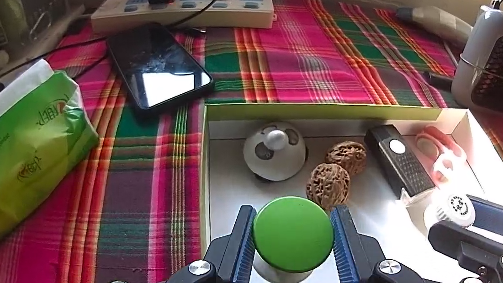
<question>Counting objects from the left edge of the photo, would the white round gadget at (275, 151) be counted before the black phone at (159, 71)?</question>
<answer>No.</answer>
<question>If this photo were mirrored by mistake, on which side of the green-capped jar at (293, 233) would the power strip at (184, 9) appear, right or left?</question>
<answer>Right.</answer>
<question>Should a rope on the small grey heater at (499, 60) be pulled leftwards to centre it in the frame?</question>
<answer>Yes.</answer>
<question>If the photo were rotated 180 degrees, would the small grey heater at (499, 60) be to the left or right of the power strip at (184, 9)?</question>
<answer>Left.</answer>
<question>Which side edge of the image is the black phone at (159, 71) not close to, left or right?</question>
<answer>Right.</answer>
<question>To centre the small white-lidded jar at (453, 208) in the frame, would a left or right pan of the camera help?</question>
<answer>Right.</answer>
